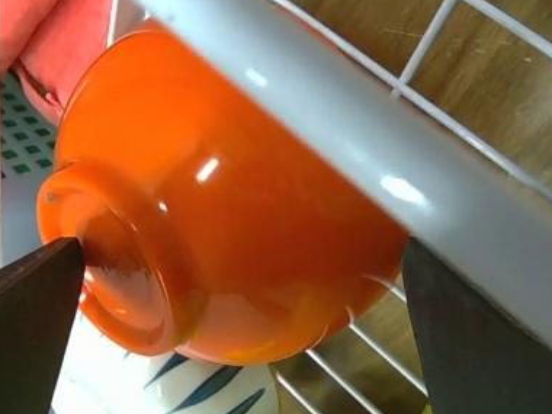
In camera coordinates, pixel [283, 305] has a depth of 13.8 centimeters.
Looking at pixel [451, 37] and pixel [186, 192], the camera sits closer to pixel [186, 192].
Of pixel [346, 225] and pixel [350, 352], nearest the camera position is pixel [346, 225].
Comparing pixel [138, 266] and pixel [44, 108], the smaller distance from the camera belongs to pixel [138, 266].
The direct distance between pixel [350, 352] and pixel [138, 266] works out to 15.7 centimeters.
